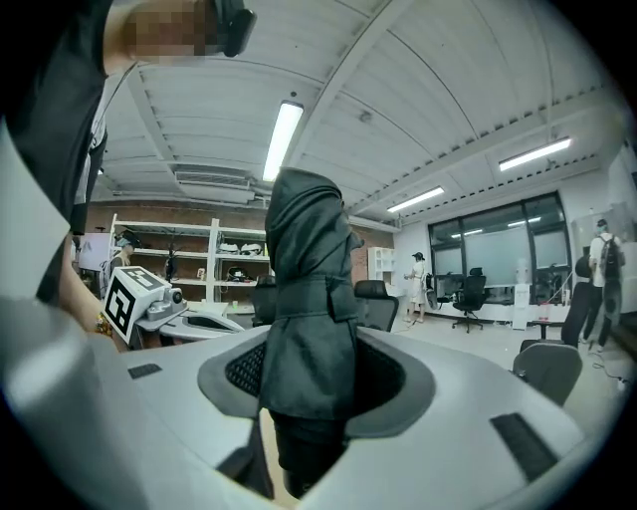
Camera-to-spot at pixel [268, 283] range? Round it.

2.3 m

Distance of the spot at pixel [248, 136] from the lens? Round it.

1.6 m

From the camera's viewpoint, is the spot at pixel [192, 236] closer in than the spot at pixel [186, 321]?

No

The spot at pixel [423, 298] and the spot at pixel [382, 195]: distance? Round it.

2.6 m

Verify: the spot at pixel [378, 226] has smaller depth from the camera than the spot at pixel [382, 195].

No

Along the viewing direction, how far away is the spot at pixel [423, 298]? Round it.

3.1 m

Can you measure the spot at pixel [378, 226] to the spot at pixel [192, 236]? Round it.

4.6 m

